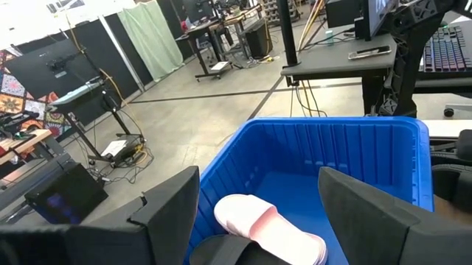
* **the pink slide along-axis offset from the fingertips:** 13.0 in.
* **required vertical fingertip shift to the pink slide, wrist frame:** Down 11.4 in.
